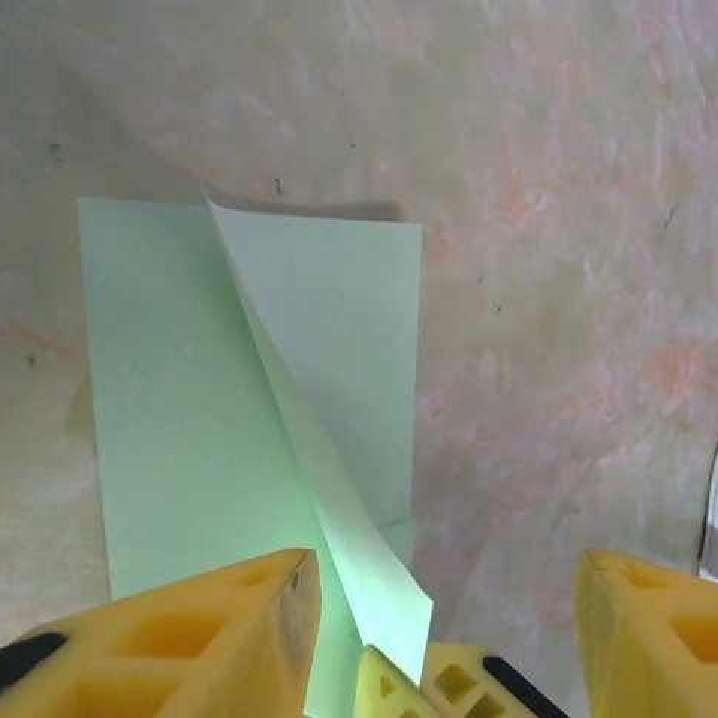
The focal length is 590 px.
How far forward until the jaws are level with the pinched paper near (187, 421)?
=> Along where the gripper points, the separation between its tips and the pinched paper near (187, 421) is 5.1cm.
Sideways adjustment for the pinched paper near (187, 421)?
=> Relative to the jaws, the side-to-side position of the pinched paper near (187, 421) is 6.6cm left.
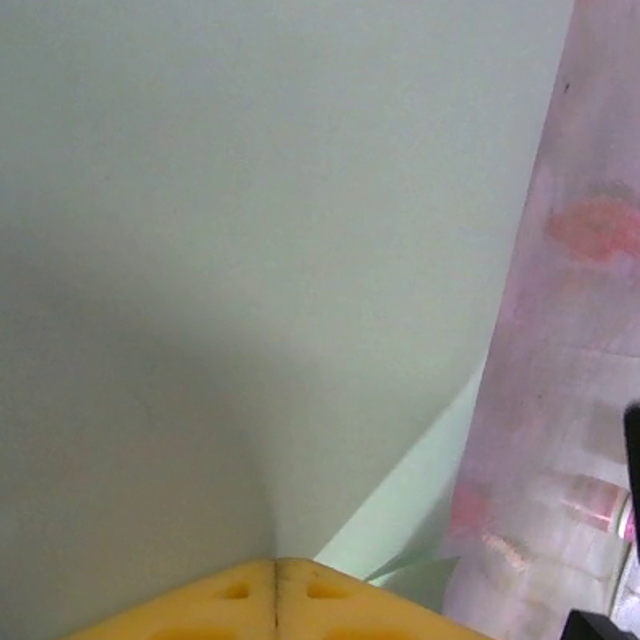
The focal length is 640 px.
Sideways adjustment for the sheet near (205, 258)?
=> Relative to the jaws, the side-to-side position of the sheet near (205, 258) is 0.8cm left.
